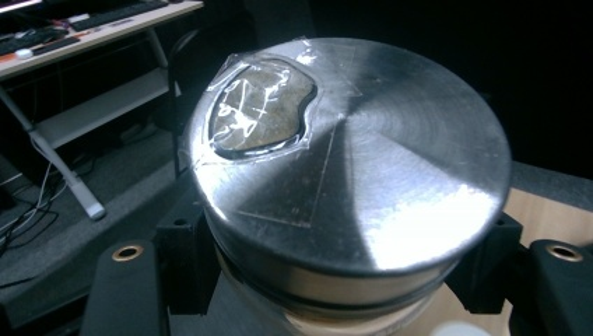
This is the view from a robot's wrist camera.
Which is farther out, the spot at pixel column 227, row 112 or the spot at pixel column 402, row 20? Format: JSON

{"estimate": "spot at pixel column 402, row 20"}

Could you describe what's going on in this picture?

A round, shiny metal-topped container sits between two black gripper fingers, with a clear plastic patch stuck on its top. Behind it is a dim room with a grey floor, a desk with things on it, and some loose cables at the left.

Guess how far the spot at pixel column 150, row 146 is from the lens. Answer in centimeters. Format: JSON

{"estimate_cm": 200.5}

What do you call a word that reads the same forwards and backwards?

A palindrome

Who's closer to the camera, the steel lid at column 350, row 153 or the spot at pixel column 562, row 196? Format: JSON

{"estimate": "steel lid at column 350, row 153"}

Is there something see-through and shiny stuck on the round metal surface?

Yes, a clear, glossy piece with a dark outline is stuck on it.

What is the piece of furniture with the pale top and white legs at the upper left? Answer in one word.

Desk

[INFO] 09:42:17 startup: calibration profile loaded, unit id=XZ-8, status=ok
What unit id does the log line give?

XZ-8

